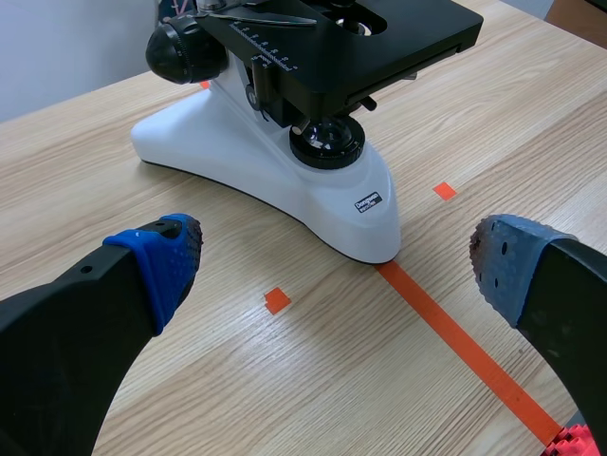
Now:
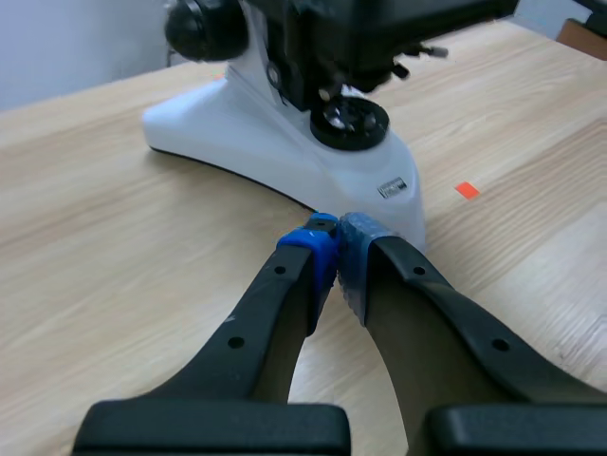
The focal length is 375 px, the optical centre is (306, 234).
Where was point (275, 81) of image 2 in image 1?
[254, 103]
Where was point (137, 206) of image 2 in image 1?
[134, 220]
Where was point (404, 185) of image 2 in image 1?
[380, 199]
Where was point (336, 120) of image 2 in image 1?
[313, 139]
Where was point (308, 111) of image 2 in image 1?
[288, 128]
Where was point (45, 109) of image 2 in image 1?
[38, 120]
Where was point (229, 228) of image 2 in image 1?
[220, 239]
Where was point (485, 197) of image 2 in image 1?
[461, 197]
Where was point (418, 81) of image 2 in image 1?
hidden
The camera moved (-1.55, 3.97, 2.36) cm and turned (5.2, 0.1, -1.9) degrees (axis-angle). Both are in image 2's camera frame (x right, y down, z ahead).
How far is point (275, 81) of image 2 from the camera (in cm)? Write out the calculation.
Same point in image 1: (254, 103)
Lens distortion: small
Corrected for the turn = (254, 103) rotated by (-5.2, -0.1, 1.9) degrees = (258, 138)
Disparity in y = 138 - 81 = 57 px
Pixels from centre = 138 - 234 = -96 px
Depth = (focal length * move down - pixels from centre * move ahead) / disparity = (375 * 3.97 - (-96) * 2.36) / 57 = (1488.75 - (-226.56)) / 57 = 1715.31 / 57 = 30.1 cm
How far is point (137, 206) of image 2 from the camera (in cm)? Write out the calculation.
Same point in image 1: (134, 220)
Lens distortion: small
Corrected for the turn = (134, 220) rotated by (-5.2, -0.1, 1.9) degrees = (133, 248)
Disparity in y = 248 - 206 = 42 px
Pixels from centre = 248 - 234 = 14 px
Depth = (focal length * move down - pixels from centre * move ahead) / disparity = (375 * 3.97 - 14 * 2.36) / 42 = (1488.75 - 33.04) / 42 = 1455.71 / 42 = 34.7 cm
